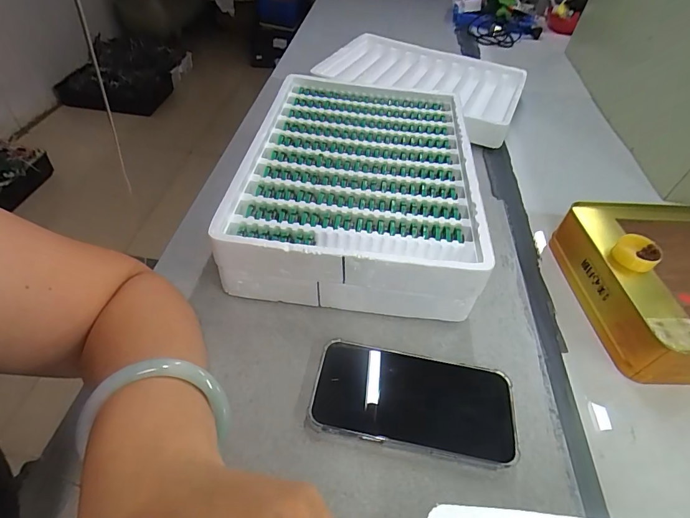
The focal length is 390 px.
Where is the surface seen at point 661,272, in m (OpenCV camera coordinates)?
(0.317, 0.013, 0.389)

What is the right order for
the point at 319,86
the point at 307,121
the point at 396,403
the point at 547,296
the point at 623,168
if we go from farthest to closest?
1. the point at 623,168
2. the point at 319,86
3. the point at 307,121
4. the point at 547,296
5. the point at 396,403

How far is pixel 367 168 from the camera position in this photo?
43.5 centimetres

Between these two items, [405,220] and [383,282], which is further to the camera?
[405,220]

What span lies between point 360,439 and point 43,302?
0.757ft

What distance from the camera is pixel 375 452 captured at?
29.6cm

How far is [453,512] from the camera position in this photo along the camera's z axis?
172 mm

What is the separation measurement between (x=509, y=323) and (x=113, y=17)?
275.9 cm

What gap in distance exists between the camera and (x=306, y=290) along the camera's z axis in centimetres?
36.5

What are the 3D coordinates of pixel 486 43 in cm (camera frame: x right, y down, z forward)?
(36.3, -55.5, 99.6)

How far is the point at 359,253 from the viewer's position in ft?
1.075

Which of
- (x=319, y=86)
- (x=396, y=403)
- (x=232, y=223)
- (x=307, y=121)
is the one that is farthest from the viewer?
(x=319, y=86)

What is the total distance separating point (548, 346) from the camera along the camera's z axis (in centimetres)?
38.1

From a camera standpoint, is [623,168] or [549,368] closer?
[549,368]

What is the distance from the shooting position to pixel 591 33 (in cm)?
100.5

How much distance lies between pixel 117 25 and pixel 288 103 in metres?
2.475

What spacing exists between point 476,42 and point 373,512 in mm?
1073

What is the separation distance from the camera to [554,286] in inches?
17.01

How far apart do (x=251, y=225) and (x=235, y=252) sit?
3.5 cm

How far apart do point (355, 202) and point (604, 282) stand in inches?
10.44

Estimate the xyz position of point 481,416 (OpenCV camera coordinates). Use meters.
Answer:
(0.109, 0.126, 0.309)

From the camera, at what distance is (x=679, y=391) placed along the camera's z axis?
0.358 m

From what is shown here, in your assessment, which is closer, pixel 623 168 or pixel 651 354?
pixel 651 354
